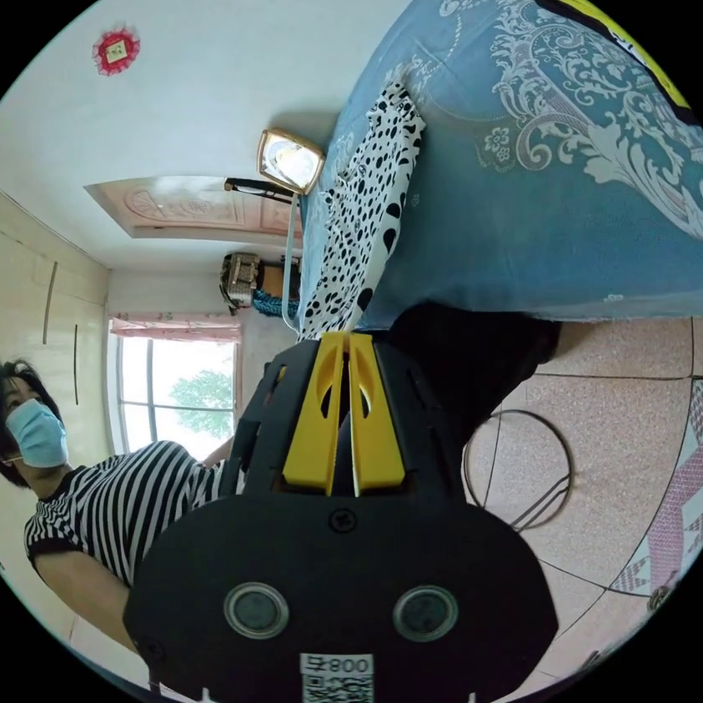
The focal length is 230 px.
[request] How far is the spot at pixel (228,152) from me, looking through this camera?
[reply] 105 centimeters
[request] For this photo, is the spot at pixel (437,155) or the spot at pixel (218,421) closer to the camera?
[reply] the spot at pixel (437,155)
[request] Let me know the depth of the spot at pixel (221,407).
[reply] 374 centimeters
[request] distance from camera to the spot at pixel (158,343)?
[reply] 326 centimeters
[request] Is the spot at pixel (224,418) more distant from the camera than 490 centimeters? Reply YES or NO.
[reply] NO
